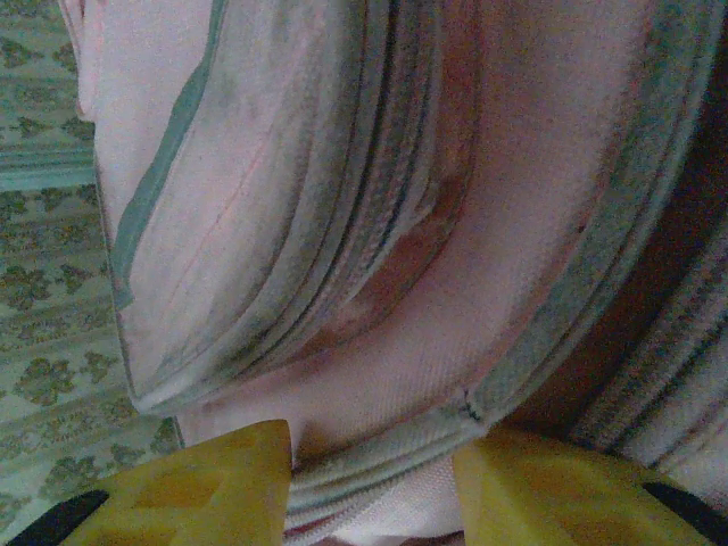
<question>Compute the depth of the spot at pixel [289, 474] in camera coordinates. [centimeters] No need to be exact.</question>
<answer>9 cm</answer>
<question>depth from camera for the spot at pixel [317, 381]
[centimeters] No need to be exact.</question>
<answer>10 cm</answer>
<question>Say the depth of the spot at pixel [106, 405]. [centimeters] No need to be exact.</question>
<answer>64 cm</answer>
